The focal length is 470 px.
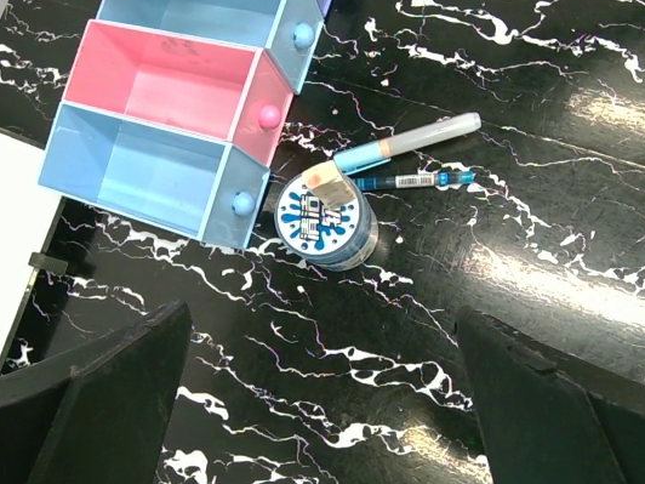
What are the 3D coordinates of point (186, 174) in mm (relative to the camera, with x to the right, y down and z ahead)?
(-123, -61, 429)

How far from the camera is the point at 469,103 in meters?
0.384

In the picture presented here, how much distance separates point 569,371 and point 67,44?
57.0cm

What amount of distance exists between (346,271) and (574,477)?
0.308 meters

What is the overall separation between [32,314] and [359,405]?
0.328 meters

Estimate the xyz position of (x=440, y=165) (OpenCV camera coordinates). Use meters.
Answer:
(0.095, -0.061, 0.381)

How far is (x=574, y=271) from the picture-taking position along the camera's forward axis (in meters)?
0.343

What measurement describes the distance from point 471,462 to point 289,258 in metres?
0.210

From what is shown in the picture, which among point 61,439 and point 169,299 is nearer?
point 61,439

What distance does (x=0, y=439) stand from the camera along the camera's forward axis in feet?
0.211

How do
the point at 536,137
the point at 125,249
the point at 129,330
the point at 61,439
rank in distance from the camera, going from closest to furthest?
the point at 61,439 → the point at 129,330 → the point at 536,137 → the point at 125,249

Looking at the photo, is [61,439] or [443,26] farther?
[443,26]

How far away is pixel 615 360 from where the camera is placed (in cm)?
32.6

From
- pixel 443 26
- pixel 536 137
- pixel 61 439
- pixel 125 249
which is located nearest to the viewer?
pixel 61 439

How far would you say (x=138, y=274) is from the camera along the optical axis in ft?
1.421

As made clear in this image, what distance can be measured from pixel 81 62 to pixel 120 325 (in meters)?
0.230

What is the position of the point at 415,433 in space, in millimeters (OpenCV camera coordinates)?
(70, 144, 350)

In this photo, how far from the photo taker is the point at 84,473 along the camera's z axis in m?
0.087

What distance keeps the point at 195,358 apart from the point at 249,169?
16.8cm

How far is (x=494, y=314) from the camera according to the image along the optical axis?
351 mm

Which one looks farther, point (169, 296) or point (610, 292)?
point (169, 296)

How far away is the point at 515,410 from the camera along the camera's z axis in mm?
104

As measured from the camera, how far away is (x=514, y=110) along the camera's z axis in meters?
0.374
